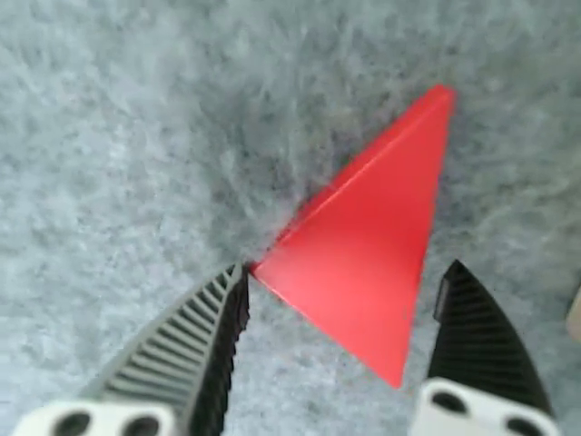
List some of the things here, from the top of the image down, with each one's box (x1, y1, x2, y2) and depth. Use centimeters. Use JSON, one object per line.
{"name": "red triangular block", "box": [252, 85, 454, 387], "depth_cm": 11.6}
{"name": "beige wooden block", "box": [566, 289, 581, 342], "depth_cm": 12.9}

